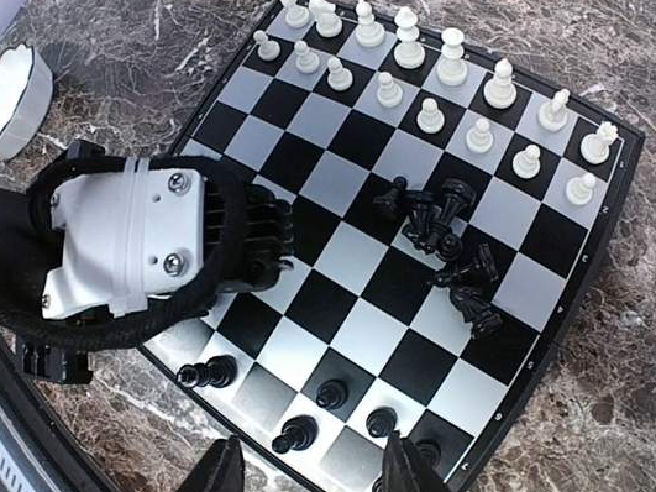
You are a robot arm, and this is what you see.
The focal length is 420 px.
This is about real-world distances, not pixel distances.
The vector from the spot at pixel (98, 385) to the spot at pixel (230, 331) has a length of 0.13 m.
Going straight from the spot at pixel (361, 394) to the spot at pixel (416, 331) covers 0.05 m.
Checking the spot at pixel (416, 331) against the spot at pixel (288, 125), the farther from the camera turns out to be the spot at pixel (288, 125).
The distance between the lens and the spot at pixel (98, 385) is 0.28 m.
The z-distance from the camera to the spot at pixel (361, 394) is 0.22 m.
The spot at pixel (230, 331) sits 0.24 m from the camera.
